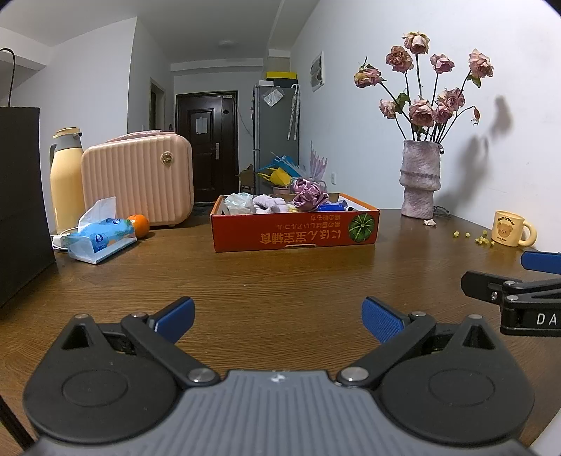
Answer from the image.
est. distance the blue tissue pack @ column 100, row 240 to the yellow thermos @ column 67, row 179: 32.8 centimetres
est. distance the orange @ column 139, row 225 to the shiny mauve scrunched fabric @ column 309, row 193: 39.0 centimetres
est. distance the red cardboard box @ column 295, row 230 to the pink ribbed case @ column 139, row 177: 41.3 centimetres
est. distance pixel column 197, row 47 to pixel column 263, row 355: 452.4 centimetres
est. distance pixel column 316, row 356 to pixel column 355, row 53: 186.2 centimetres
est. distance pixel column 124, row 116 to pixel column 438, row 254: 302.0 centimetres
